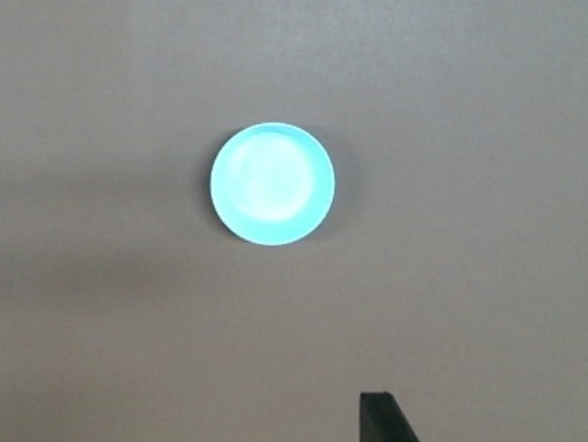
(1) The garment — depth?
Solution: No garment in view, so I can't say.
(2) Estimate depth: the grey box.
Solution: I can't tell, because I don't see any grey box.
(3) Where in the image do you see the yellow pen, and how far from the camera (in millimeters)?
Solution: I don't see the yellow pen anywhere in the frame.
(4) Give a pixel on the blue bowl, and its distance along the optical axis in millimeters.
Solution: column 272, row 184, 637 mm
